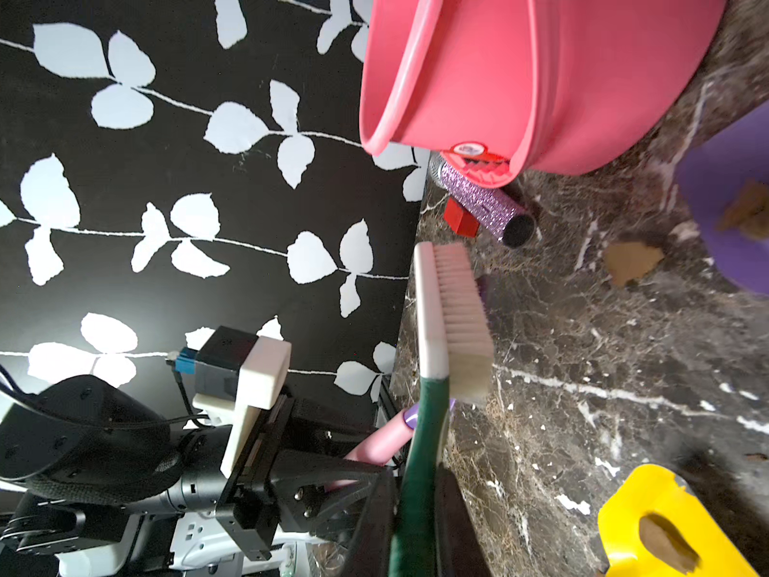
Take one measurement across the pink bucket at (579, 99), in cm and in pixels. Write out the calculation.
Real size ≈ 23.2 cm
Edge pixels: (361, 94), (679, 94)
Size in the image = 679 - 361 = 318 px
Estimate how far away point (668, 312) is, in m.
0.198
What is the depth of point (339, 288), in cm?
68.8
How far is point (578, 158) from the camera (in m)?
0.232
